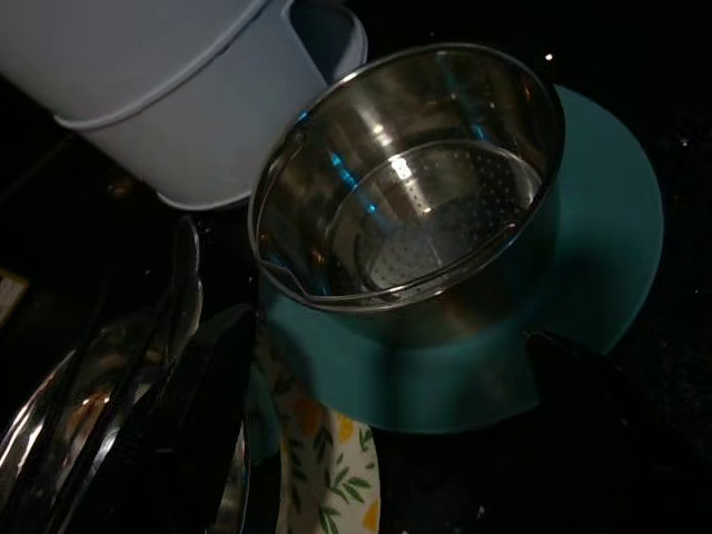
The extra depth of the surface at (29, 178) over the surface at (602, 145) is 251 millimeters.
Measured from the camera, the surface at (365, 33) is 316 millimeters away.
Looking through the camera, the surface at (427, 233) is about 222 millimeters away.
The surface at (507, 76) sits 181 millimeters from the camera.
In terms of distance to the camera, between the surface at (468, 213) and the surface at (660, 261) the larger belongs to the surface at (468, 213).
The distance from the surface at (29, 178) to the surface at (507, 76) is 476 millimeters.
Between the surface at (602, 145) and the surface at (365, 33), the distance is 186 millimeters.
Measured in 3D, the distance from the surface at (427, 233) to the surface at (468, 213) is 22 millimeters.
